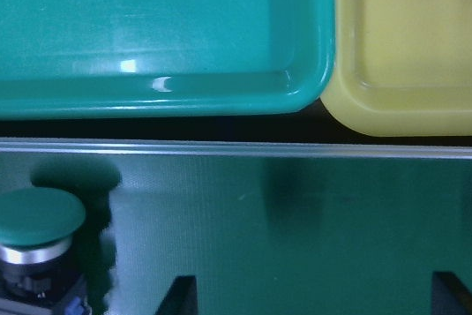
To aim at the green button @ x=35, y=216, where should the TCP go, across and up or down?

119 millimetres to the left, 21 millimetres up

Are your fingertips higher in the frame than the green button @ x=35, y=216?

no

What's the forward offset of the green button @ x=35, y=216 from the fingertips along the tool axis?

approximately 21 millimetres

